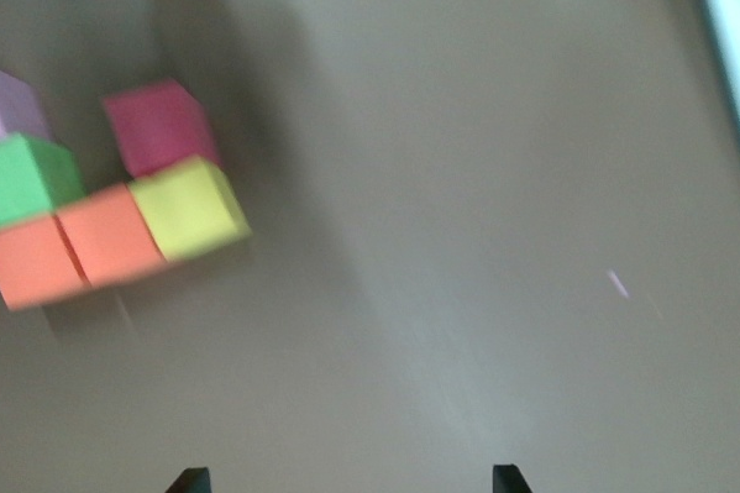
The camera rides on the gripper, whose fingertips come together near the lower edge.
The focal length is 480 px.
Operator: Tell me how much farther the gripper must advance to line up with the pink cube at x=161, y=122. Don't use digits.
Robot: Twenty-three centimetres.
Operator: What's the planar correction from the current tool axis to the green cube at x=31, y=172? Don't use digits.
Robot: Left: twenty-six centimetres / up: thirteen centimetres.
Operator: What's the left-right, up-down, front-back correction to get the jaws on the orange block at x=105, y=227? Don't use digits.
Robot: Left: twenty centimetres / up: nine centimetres / forward: twenty-two centimetres.
Operator: Tell me the along-axis distance from the gripper's tips to the green cube at x=31, y=172. Don't use digits.
Robot: Twenty-two centimetres.
